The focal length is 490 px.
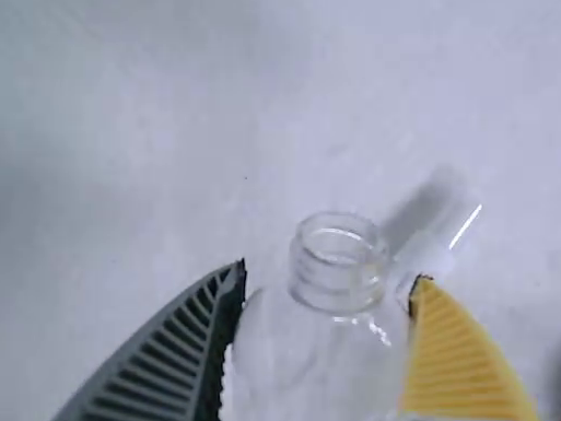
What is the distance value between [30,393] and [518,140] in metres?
0.240

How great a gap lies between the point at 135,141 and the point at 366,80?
10.3cm

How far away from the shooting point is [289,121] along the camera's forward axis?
0.214 meters

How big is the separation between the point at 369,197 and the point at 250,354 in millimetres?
112

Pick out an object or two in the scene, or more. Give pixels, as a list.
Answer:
- clear bottle [323, 343]

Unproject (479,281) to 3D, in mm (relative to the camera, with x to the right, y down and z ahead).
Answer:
(92, 33, 228)

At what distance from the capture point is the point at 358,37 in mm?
214

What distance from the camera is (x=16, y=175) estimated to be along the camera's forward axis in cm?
20.3

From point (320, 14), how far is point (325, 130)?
5.0cm

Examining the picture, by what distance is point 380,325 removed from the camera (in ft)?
0.403

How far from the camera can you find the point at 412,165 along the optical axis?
22.1cm

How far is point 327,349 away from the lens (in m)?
0.124

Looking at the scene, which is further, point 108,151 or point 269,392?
point 108,151

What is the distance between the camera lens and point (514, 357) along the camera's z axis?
9.11 inches

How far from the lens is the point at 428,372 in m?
0.095

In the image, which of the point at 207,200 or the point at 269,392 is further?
the point at 207,200

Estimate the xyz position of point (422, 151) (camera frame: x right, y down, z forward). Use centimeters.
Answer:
(6.4, -2.7, 22.1)
